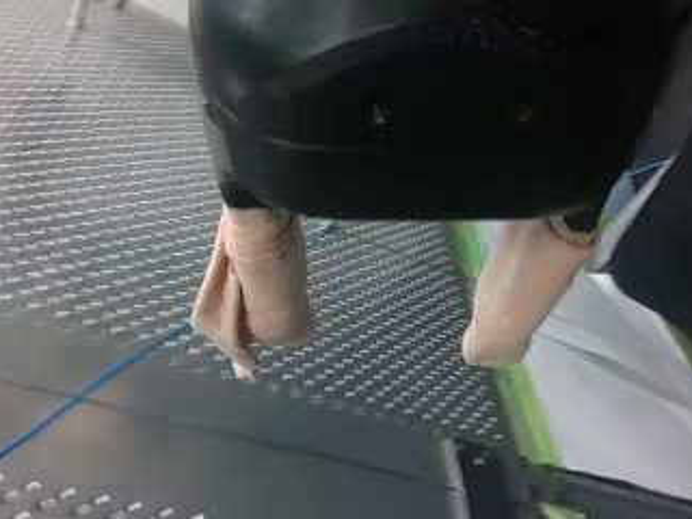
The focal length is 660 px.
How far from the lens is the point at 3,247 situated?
51.0 centimetres

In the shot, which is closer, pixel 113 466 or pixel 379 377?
pixel 113 466

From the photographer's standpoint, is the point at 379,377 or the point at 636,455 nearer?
the point at 379,377

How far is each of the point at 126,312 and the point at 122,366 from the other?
6.4 cm

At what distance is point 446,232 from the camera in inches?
35.30

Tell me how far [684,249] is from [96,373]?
92.8cm

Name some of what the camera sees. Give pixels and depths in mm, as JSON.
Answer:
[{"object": "perforated metal tabletop", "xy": [24, 163], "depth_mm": 597}]

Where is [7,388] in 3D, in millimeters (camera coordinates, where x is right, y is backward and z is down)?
(-216, -423, 82)

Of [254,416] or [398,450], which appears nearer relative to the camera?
[254,416]

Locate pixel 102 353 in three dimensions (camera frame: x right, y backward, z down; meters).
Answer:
(-0.176, -0.478, 0.068)

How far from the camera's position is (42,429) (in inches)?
16.24

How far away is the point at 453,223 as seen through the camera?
927 millimetres

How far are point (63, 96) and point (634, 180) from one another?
3.847 feet

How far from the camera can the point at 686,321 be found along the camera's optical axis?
42.13 inches

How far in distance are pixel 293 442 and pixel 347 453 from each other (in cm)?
4.6

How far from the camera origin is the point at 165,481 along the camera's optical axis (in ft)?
1.39

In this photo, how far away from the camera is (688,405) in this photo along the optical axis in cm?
86.2

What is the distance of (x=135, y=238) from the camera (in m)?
0.59
